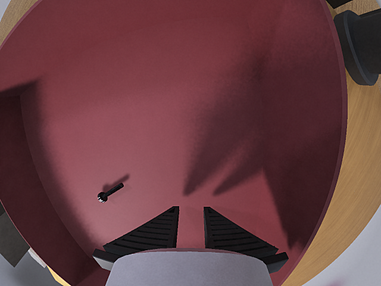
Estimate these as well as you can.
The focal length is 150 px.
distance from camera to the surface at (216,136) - 103 mm
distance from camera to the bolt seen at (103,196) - 112 mm
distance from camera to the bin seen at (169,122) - 101 mm
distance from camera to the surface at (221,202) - 118 mm
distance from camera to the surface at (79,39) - 66 mm
